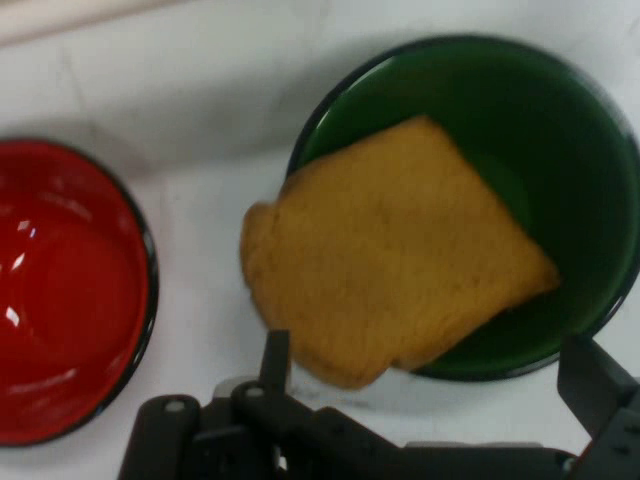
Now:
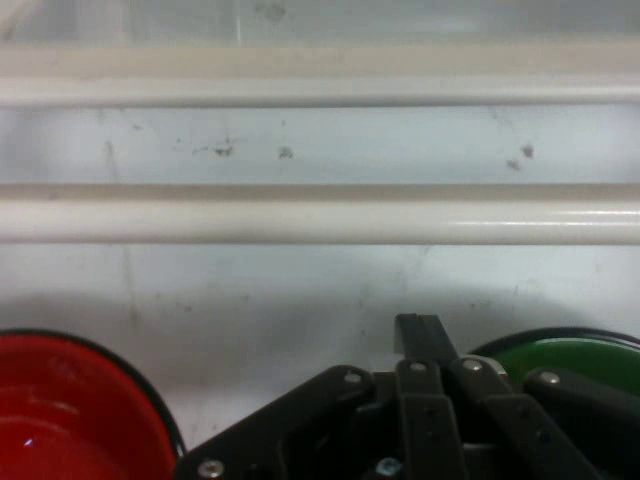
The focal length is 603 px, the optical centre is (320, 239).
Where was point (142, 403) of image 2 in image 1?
[93, 176]
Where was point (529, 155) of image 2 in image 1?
out of view
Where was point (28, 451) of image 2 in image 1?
[37, 244]
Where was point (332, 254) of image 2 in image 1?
[244, 36]
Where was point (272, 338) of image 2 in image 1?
[207, 120]
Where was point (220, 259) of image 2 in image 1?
[150, 63]
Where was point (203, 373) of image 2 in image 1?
[158, 160]
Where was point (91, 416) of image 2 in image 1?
[72, 205]
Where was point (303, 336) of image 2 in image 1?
[232, 113]
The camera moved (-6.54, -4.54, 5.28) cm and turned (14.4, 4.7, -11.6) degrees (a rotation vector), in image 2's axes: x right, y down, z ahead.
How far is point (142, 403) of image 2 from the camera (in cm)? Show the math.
Match in image 1: (93, 176)
Lens distortion: small
Without the rotation = (93, 176) rotated by (-14.4, -4.7, 11.6) degrees = (38, 277)
Shift in y = 277 − 403 = -126 px
Pixels from centre = 277 − 239 = 38 px
Depth = (focal length × move down − pixels from centre × move ahead) ÷ shift = (603 × (-4.54) − 38 × 5.28) ÷ (-126) = (-2737.62 − 200.64) ÷ (-126) = -2938.26 ÷ (-126) = 23.3 cm
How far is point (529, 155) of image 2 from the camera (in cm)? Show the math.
Match in image 1: out of view, so can't triangulate
Estimated depth ≈ 33.6 cm
